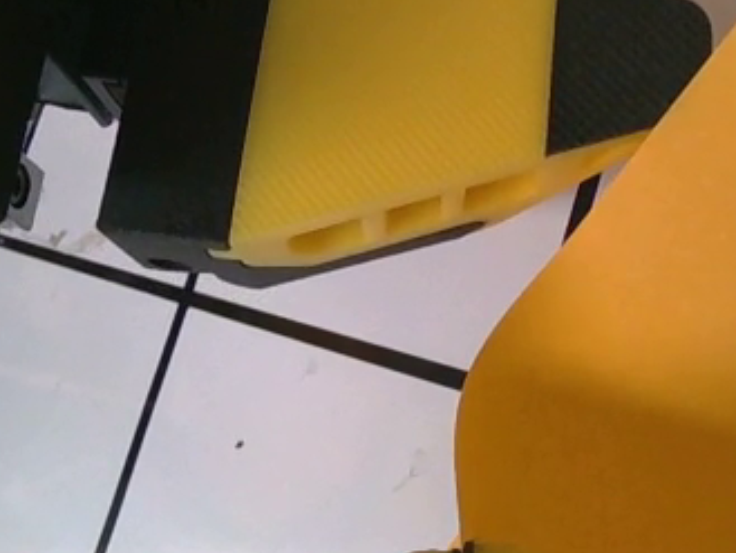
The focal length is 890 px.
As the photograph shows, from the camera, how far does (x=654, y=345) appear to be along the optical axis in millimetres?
143

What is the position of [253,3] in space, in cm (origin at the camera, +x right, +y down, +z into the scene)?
(-1.4, -3.4, 11.1)

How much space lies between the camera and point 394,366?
0.178 meters

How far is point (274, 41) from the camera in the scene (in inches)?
4.34

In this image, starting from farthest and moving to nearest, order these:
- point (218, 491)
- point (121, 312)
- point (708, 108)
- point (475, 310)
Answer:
point (121, 312) > point (218, 491) > point (475, 310) > point (708, 108)

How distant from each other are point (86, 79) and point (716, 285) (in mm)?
99

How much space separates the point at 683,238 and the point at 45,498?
177mm

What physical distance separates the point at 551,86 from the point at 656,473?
2.62 inches

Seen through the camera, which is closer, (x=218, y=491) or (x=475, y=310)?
(x=475, y=310)

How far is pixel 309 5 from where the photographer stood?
0.111 meters

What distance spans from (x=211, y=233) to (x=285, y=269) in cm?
1.6

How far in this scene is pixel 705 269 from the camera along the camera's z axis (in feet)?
0.461

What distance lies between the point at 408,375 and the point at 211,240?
0.076m

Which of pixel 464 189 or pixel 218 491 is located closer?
pixel 464 189

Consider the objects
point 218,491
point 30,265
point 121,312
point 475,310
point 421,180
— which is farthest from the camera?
point 30,265

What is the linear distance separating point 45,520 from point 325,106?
170mm

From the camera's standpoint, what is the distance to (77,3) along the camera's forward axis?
113 millimetres

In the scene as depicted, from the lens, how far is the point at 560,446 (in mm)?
149

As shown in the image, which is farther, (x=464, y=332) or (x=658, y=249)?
(x=464, y=332)

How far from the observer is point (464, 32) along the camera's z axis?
110mm

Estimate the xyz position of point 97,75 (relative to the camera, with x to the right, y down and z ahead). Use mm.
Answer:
(-34, -26, 115)

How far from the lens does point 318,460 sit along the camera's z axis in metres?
0.184

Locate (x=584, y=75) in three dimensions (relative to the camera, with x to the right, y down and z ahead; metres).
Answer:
(0.028, -0.025, 0.110)
